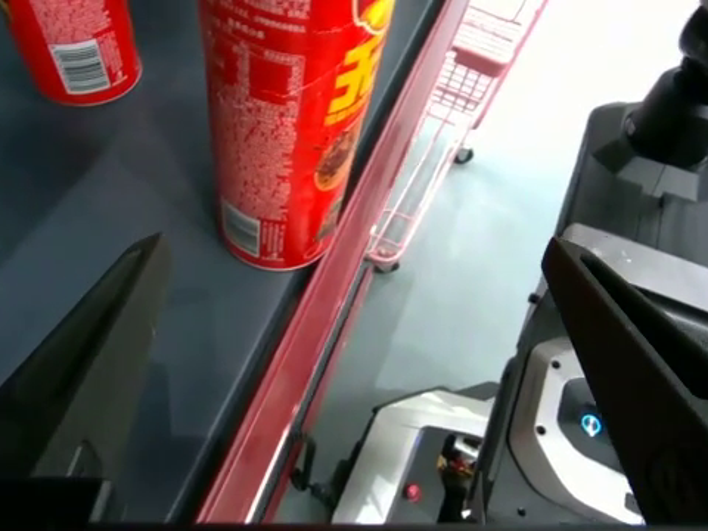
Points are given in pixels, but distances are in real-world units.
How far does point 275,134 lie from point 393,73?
0.216m

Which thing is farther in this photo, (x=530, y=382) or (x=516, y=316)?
(x=516, y=316)

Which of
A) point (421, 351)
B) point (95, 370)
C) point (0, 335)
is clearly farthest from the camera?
point (421, 351)

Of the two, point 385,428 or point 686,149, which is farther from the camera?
point 385,428

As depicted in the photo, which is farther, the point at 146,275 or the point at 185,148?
the point at 185,148

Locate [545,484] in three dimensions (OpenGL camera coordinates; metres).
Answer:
(0.138, -0.159, -0.358)

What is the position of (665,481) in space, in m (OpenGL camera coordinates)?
(0.054, -0.037, -0.086)

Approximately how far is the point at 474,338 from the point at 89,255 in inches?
46.94

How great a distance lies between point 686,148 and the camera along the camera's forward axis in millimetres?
484

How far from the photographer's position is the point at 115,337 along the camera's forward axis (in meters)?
0.090

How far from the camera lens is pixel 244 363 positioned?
23.4 centimetres

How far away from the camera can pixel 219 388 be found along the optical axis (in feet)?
0.740

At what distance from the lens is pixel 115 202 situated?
267 mm

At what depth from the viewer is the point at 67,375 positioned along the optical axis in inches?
3.08

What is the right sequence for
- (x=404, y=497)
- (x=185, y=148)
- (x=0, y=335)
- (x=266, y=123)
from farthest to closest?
(x=404, y=497)
(x=185, y=148)
(x=0, y=335)
(x=266, y=123)

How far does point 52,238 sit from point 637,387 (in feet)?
0.879

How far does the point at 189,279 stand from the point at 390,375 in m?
1.026

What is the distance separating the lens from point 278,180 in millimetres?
202

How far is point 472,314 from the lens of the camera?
1.366 metres

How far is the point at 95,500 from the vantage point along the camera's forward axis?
0.061 metres

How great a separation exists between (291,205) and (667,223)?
0.422 meters

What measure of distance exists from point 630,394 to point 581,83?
7.118ft

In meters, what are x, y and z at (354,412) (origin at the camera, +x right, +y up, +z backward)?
(-0.001, -0.353, -1.161)
